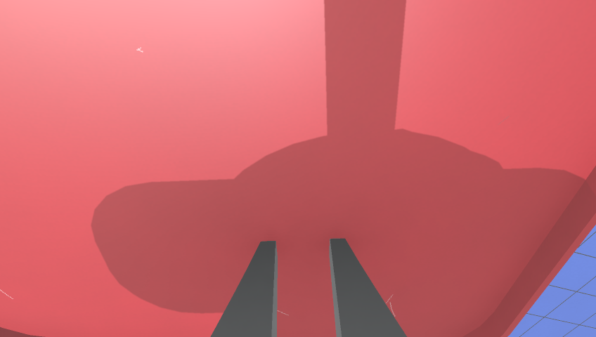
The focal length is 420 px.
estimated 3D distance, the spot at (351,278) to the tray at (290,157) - 34 mm.
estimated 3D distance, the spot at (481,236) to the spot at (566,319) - 68 mm.
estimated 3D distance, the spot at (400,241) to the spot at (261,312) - 48 mm.
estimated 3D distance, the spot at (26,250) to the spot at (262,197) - 73 mm.
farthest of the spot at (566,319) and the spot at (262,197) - The spot at (566,319).
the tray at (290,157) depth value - 103 mm.
